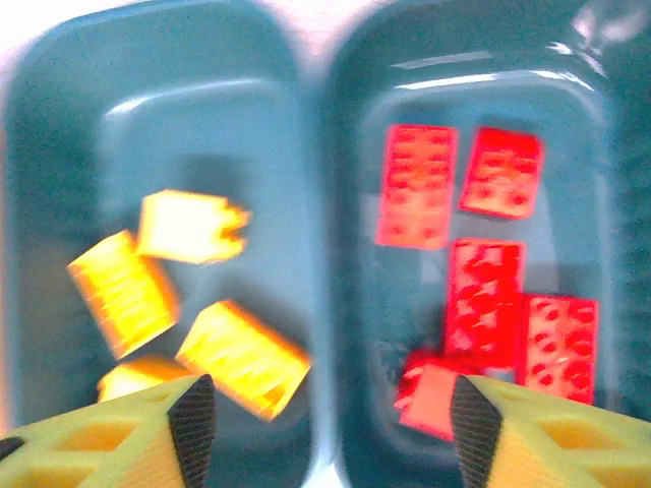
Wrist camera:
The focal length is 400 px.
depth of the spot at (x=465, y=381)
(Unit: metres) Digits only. 0.086
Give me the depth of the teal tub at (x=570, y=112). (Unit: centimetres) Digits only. 21.2
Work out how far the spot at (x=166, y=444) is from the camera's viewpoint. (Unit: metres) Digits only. 0.068
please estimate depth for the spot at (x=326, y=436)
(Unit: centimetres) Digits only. 16.6
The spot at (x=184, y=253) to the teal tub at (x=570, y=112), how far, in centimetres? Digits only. 22.1
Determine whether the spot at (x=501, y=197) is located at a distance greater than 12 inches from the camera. No.
